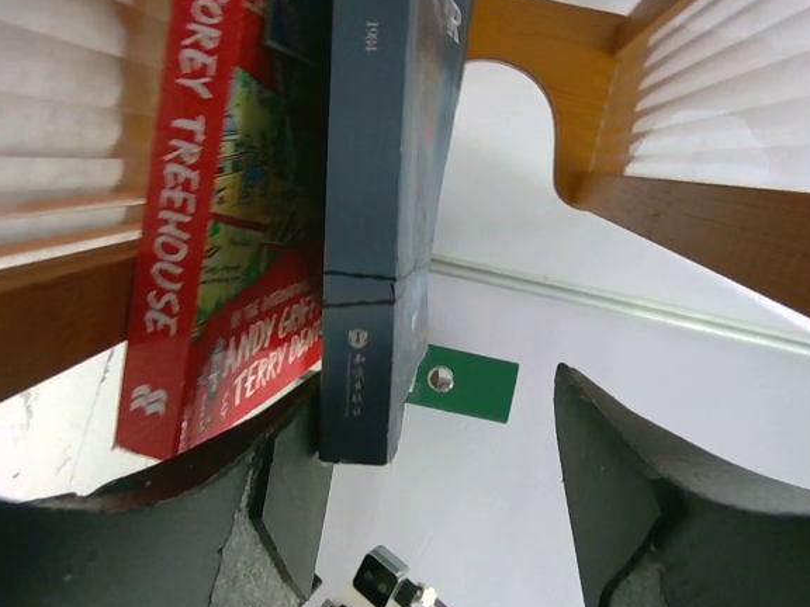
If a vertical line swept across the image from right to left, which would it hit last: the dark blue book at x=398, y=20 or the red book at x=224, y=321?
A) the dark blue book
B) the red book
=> B) the red book
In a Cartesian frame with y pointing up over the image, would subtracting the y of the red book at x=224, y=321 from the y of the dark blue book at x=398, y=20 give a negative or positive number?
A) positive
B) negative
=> A) positive
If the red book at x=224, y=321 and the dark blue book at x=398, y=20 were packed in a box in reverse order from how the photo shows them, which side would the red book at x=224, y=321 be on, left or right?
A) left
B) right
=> B) right
